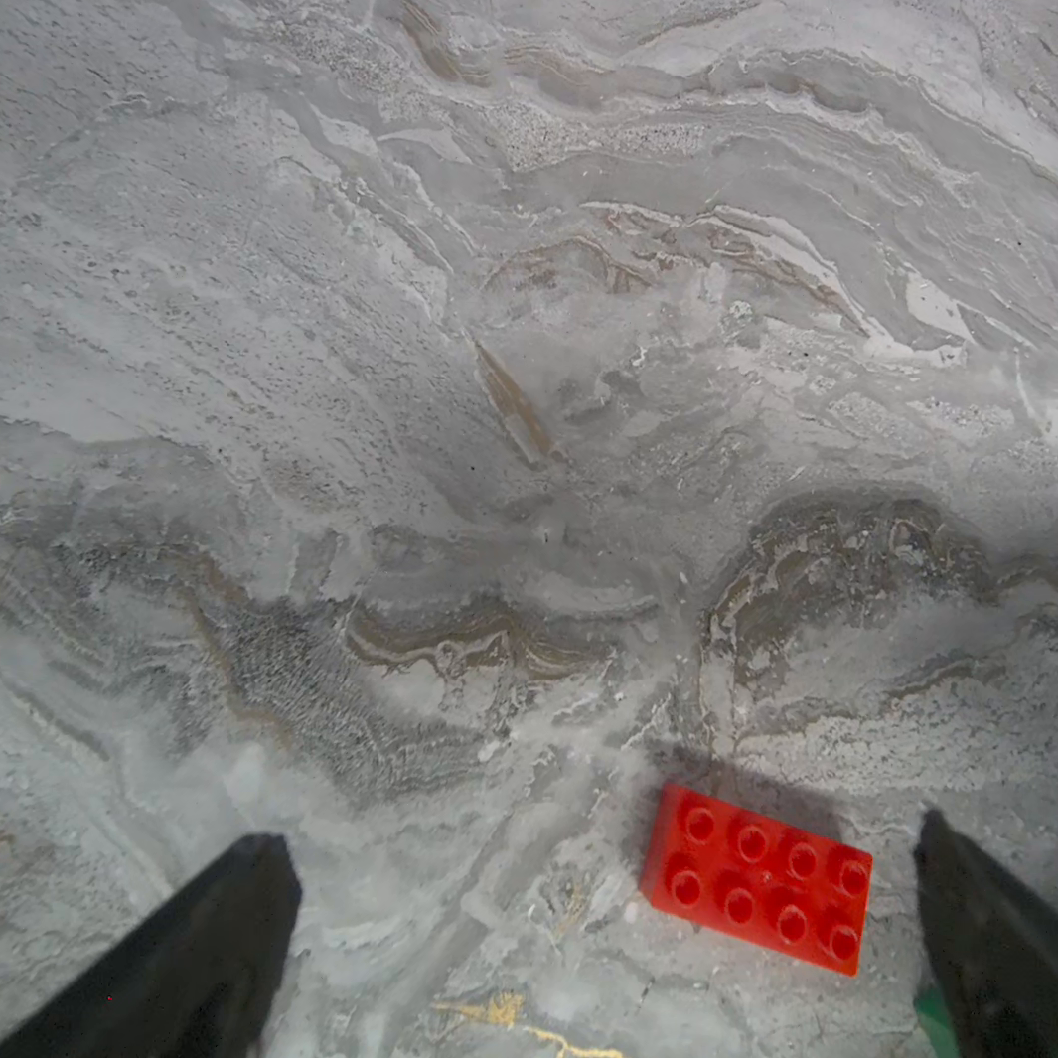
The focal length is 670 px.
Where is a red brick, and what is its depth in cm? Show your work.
Location: (760, 876)
Edges: (649, 841), (865, 918)
Span in the image = √((865 - 649)² + (918 - 841)²) = 229 px
True span ≈ 6.8 cm
Distance = focal length × true span / span in the image = 670 × 6.8 / 229 = 19.9 cm
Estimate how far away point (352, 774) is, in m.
0.204
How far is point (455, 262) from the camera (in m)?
0.259
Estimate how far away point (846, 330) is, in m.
0.278
